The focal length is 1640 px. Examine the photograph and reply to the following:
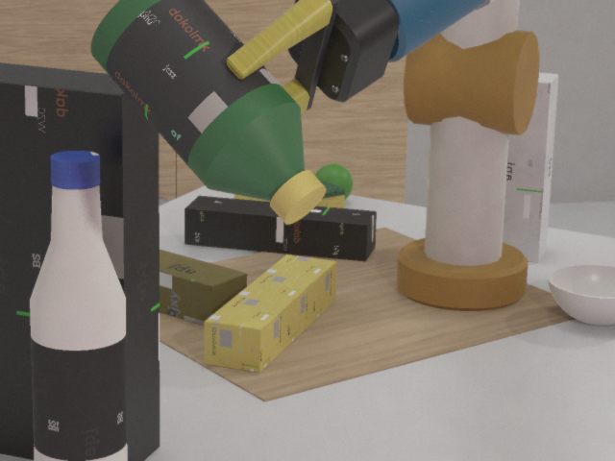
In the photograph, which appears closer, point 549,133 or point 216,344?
point 216,344

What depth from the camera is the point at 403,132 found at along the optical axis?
306.9cm

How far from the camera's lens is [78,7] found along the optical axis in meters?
2.874

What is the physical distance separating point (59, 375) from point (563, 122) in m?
4.173

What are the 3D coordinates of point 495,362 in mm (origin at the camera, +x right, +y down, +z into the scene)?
(151, 107, 1321)

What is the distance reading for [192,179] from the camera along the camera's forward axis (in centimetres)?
301.1

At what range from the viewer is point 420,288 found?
1437 mm

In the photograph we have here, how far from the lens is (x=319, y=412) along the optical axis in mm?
1217

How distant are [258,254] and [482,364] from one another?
1.073 ft

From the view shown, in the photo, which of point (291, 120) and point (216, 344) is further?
point (216, 344)

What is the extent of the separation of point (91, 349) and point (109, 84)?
171 mm

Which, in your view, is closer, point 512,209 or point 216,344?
point 216,344

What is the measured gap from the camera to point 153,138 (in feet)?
3.533

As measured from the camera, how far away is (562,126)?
199.41 inches

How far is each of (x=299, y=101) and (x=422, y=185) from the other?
4057mm

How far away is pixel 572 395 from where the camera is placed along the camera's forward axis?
1.260 m

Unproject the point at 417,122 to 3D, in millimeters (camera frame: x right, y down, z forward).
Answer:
(96, -95, 1437)
